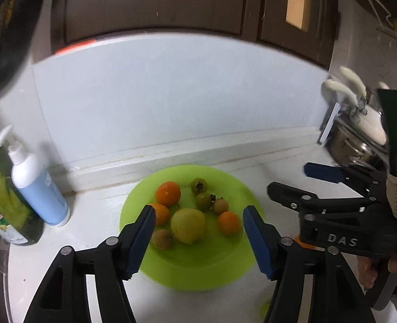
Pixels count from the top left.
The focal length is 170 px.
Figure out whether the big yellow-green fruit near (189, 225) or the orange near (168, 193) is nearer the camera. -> big yellow-green fruit
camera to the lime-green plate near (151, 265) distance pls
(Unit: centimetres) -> 18.2
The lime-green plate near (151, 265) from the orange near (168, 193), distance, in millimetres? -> 108
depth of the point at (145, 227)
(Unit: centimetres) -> 9.3
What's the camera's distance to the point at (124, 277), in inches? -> 2.4
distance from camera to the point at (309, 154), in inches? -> 17.1
